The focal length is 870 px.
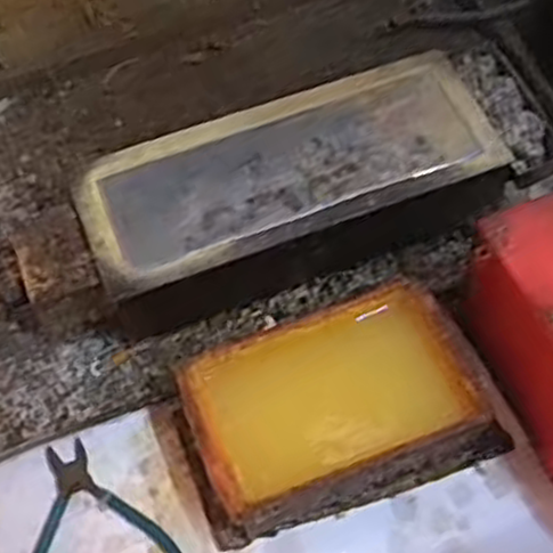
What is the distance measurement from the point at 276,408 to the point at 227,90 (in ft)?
1.21

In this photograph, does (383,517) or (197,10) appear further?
(197,10)

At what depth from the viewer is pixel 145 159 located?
29.16 inches

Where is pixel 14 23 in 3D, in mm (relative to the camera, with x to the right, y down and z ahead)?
(-288, -278, 990)

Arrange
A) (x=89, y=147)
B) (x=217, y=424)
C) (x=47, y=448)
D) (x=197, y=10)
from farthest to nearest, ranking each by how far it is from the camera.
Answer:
(x=197, y=10)
(x=89, y=147)
(x=47, y=448)
(x=217, y=424)

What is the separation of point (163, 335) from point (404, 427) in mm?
229

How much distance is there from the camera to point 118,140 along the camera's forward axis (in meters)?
0.86

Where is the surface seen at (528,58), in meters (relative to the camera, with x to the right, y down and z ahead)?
(0.260, -0.225, 0.898)

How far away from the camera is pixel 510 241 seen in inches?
24.48

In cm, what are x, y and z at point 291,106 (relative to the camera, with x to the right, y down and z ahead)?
(1.3, -14.7, 76.3)

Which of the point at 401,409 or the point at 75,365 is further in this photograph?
the point at 75,365

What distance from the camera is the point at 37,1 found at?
100.8 cm

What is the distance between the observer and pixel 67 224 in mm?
715

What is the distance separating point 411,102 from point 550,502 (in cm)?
34.6

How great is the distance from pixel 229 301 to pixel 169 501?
17.6cm

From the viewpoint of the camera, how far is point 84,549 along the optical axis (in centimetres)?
63.7

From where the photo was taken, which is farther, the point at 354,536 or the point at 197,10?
the point at 197,10

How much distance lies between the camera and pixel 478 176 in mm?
714

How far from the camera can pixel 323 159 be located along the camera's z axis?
28.35 inches

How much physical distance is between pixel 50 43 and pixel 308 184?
0.42 metres

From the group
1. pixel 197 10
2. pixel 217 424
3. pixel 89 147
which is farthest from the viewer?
pixel 197 10

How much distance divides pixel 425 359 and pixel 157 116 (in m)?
0.39

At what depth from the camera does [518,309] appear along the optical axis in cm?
61.8
